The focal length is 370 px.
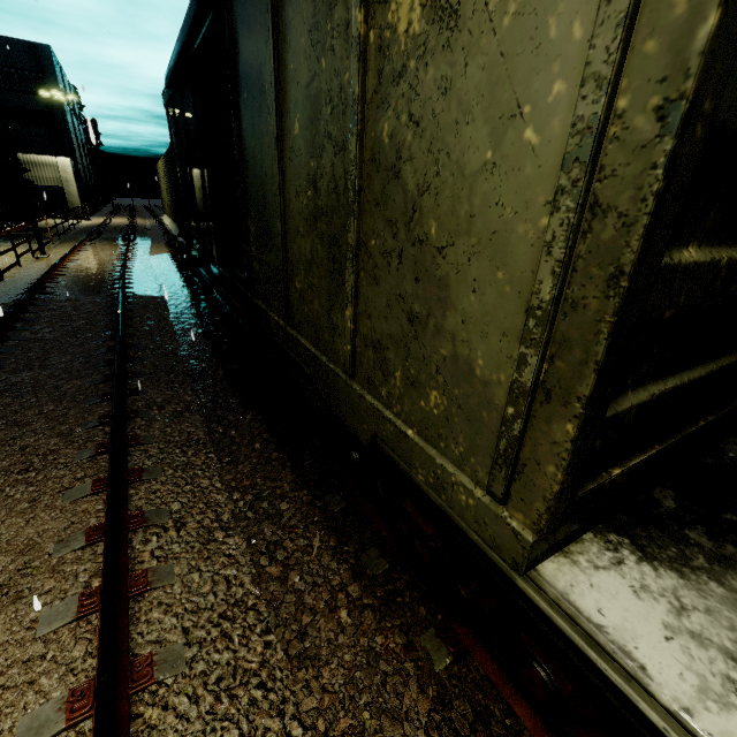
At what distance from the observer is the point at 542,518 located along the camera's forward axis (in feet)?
4.54

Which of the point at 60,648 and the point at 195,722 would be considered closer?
the point at 195,722

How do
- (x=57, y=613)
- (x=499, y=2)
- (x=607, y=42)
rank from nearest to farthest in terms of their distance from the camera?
(x=607, y=42) → (x=499, y=2) → (x=57, y=613)

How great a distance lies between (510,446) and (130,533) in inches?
137

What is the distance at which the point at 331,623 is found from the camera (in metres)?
2.73

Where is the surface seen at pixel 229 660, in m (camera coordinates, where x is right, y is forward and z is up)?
(-0.94, 2.51, -1.99)

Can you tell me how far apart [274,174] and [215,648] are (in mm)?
3745

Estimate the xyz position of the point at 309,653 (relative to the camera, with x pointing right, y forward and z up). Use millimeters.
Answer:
(-417, 2592, -2005)

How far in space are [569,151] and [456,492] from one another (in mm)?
1427

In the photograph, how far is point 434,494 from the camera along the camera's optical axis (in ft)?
6.79

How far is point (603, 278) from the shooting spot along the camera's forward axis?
1.06 metres

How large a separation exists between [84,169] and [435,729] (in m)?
63.1

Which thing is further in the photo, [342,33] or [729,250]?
[342,33]

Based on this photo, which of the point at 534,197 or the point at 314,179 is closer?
the point at 534,197

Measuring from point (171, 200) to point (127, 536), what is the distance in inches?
593

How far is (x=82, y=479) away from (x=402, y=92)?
4.59 metres

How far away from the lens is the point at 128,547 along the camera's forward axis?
3.18 meters

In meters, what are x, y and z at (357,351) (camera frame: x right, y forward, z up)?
(-0.07, 2.48, 0.11)

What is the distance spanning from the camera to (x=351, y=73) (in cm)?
191

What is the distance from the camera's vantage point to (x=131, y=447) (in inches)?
174

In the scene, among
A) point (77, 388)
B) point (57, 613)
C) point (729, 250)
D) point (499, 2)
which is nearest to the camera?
point (499, 2)

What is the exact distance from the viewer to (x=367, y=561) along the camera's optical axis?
319 centimetres

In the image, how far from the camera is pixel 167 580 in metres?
2.94
